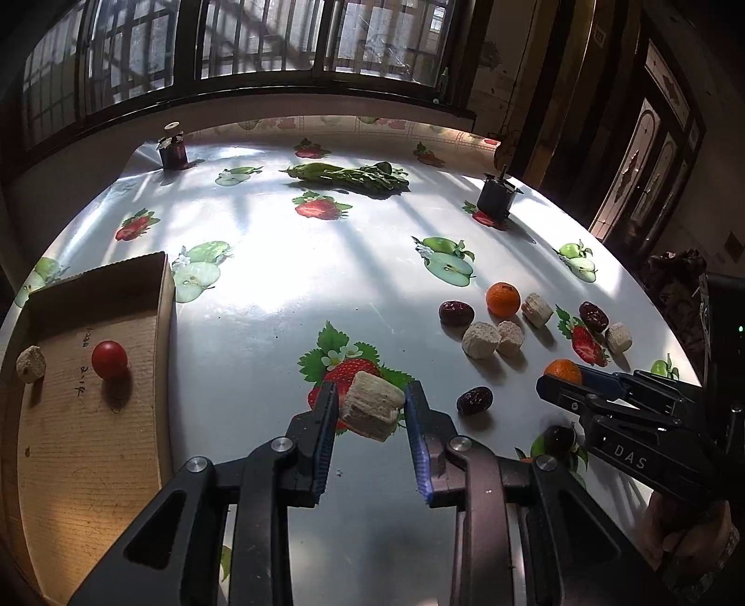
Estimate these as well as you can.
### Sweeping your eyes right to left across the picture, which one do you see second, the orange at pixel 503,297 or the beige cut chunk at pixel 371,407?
The beige cut chunk

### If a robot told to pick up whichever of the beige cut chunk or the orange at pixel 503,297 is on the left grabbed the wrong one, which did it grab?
The orange

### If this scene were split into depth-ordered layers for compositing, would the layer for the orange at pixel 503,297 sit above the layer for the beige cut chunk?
No

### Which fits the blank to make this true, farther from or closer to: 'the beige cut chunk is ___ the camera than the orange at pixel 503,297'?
Closer to

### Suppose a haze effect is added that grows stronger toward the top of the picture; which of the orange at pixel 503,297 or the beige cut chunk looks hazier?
The orange

